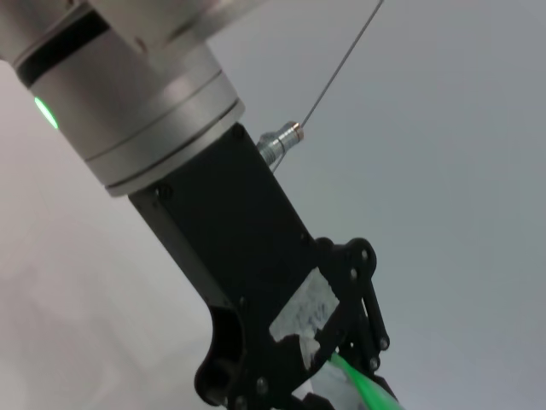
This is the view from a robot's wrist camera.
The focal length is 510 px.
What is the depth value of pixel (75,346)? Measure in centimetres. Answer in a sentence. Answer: The camera is 34.4cm from pixel (75,346).
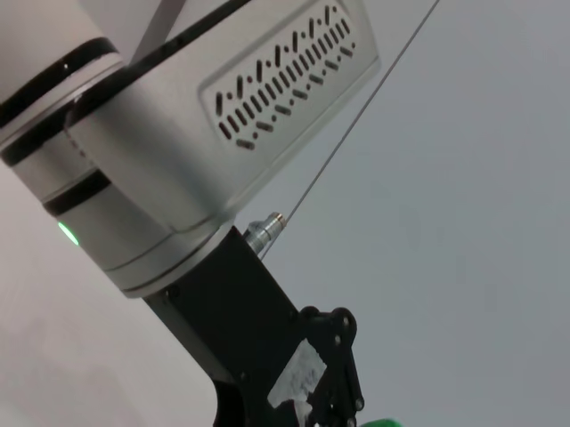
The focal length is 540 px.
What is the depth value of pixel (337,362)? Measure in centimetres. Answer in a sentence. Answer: The camera is 21.4cm from pixel (337,362).
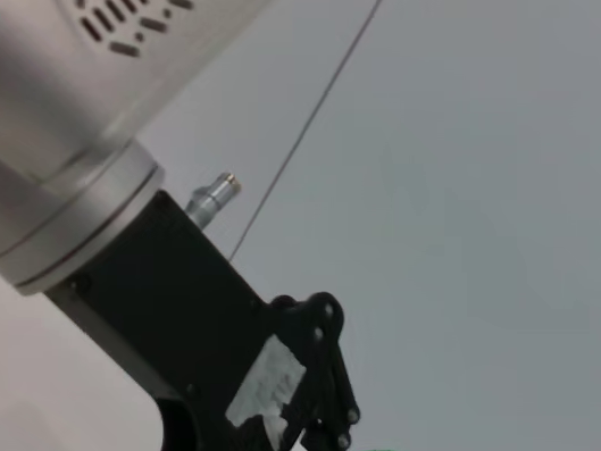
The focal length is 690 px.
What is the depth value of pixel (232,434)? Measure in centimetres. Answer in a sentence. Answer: The camera is 18.7cm from pixel (232,434).
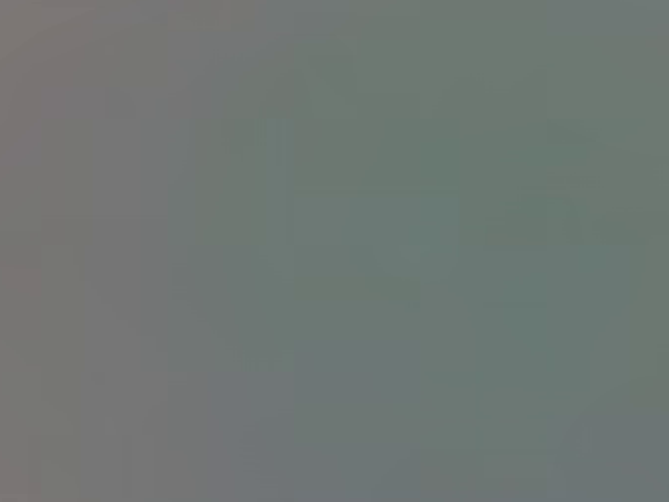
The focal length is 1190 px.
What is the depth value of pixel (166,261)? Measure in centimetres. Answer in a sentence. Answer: The camera is 45.1cm from pixel (166,261).
